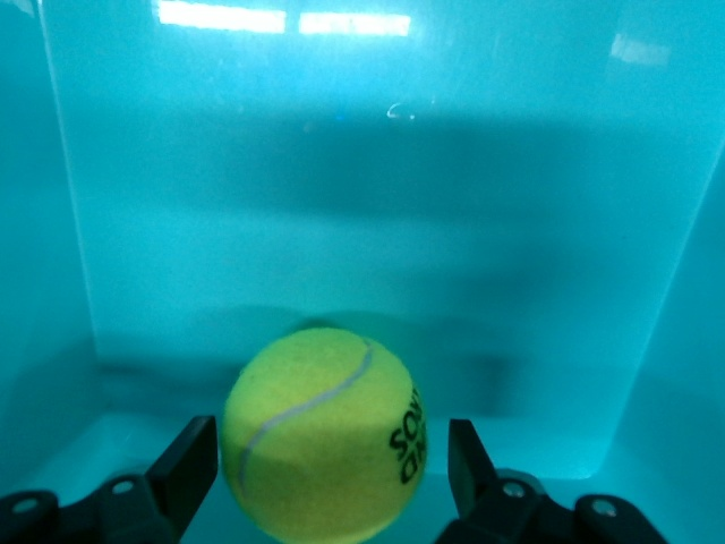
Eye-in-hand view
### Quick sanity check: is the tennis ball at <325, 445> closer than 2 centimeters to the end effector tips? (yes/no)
No

